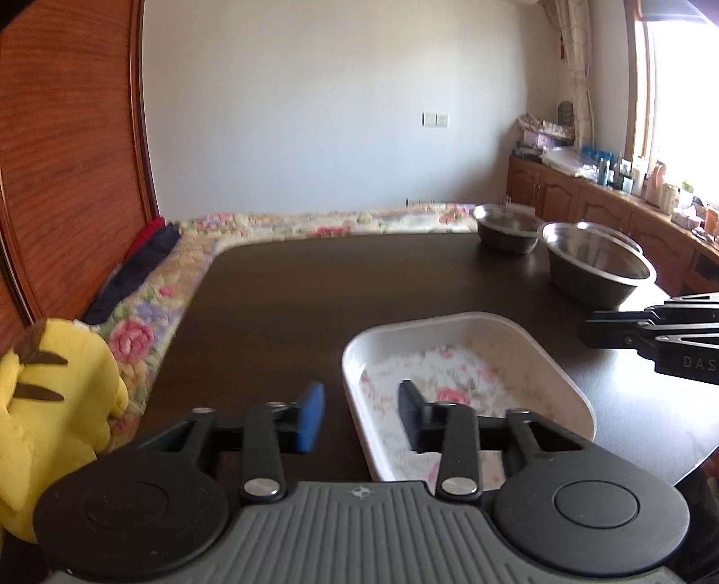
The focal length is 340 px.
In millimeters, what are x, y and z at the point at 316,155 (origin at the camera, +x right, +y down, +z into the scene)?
(-280, -957, 1876)

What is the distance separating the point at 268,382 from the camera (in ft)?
0.805

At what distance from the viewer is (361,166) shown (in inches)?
76.92

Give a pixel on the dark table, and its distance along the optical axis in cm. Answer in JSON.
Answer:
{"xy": [291, 292], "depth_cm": 35.4}

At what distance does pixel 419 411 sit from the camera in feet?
0.333

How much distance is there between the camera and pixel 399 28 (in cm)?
146.5

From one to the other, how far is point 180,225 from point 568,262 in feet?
4.209

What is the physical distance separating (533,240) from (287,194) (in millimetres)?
1827

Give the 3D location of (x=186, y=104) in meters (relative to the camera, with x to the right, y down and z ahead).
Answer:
(-1.062, -1.256, 1.536)

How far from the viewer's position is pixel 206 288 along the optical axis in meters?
0.368

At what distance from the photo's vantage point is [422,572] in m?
0.039

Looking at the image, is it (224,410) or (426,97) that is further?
(426,97)

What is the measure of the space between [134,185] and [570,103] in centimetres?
254.9

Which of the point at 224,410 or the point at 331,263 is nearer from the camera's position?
the point at 224,410

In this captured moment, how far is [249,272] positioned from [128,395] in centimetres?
38.0

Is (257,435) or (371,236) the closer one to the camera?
(257,435)

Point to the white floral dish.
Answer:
(517,368)

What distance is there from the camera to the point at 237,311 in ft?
1.069

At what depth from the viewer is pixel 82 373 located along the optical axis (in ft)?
1.201
